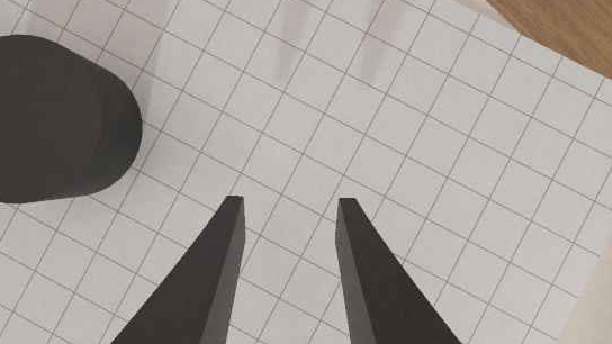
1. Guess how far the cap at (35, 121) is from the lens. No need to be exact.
11 cm
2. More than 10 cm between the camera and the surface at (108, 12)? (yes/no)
Yes
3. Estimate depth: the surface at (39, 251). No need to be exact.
14 cm
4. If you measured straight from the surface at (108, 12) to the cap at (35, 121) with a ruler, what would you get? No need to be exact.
6 cm
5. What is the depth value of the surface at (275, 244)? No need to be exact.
14 cm
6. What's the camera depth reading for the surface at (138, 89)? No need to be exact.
14 cm
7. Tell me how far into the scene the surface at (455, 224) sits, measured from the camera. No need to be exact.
15 cm
